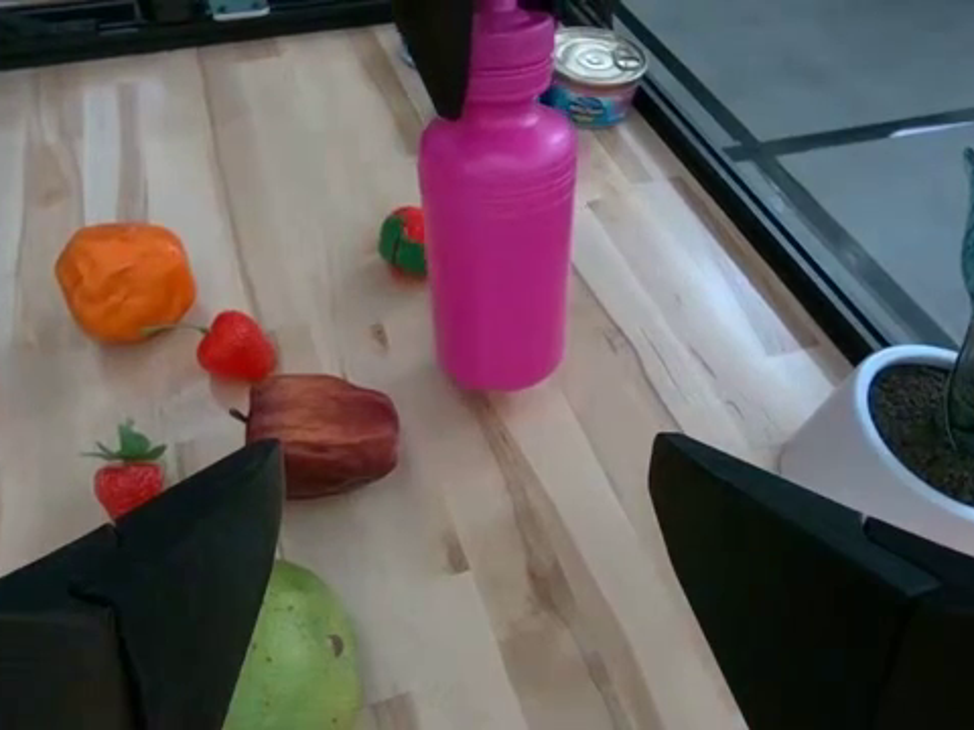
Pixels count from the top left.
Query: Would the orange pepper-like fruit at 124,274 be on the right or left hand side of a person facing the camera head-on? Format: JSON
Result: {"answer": "right"}
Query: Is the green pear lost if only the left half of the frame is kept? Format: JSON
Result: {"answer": "no"}
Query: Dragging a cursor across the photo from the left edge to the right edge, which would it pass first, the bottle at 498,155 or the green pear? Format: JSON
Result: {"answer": "the green pear"}
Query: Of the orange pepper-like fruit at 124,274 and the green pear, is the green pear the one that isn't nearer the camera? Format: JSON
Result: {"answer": "no"}
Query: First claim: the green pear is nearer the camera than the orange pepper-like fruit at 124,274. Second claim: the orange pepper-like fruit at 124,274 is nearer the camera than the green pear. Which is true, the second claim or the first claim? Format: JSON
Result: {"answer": "the first claim"}
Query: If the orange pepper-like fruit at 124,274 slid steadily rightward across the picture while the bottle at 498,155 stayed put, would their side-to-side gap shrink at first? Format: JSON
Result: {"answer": "yes"}
